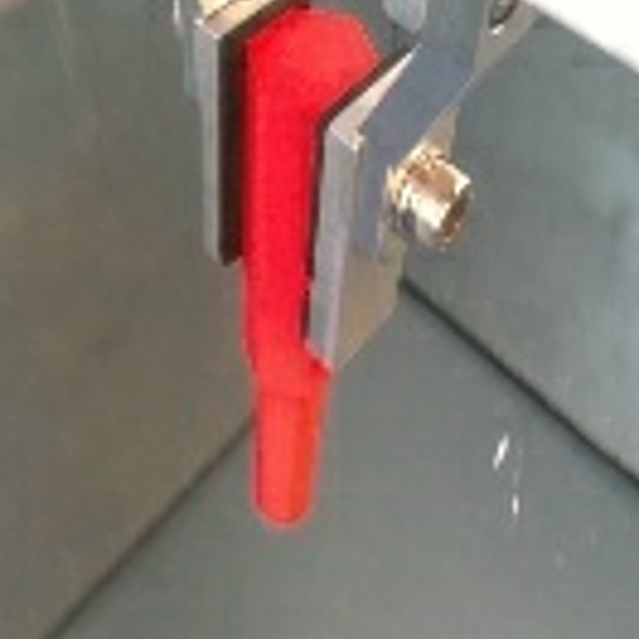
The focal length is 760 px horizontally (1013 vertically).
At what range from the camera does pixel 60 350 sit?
0.368m

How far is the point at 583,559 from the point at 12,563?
303 mm

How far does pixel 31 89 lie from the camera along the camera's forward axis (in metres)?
0.366

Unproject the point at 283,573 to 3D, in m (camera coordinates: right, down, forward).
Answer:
(-0.020, 0.102, 0.399)

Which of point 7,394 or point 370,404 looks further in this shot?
point 370,404

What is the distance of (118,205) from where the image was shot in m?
0.392

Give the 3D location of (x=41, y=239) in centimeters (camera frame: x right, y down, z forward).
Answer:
(-13.6, -2.9, 36.5)

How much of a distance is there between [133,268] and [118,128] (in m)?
0.055

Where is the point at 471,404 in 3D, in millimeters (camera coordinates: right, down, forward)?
(92, 40, 472)

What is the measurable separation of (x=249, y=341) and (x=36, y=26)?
266 millimetres

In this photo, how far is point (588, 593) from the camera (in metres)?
0.412

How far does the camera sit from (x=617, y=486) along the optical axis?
45.1 centimetres

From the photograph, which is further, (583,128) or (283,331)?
(583,128)

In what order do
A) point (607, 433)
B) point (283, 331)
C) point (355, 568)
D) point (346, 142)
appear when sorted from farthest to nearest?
point (607, 433)
point (355, 568)
point (283, 331)
point (346, 142)

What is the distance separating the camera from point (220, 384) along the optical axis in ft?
1.406

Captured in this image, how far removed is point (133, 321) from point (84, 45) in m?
0.107

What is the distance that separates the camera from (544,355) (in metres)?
0.476

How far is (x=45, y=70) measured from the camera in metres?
0.371

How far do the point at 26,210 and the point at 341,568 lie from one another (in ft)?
0.697

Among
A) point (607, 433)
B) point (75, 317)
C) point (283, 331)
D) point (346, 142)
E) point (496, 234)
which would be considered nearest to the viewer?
point (346, 142)

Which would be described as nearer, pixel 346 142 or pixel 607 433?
pixel 346 142

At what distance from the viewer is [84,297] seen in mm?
378

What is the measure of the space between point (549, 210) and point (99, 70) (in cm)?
26.8
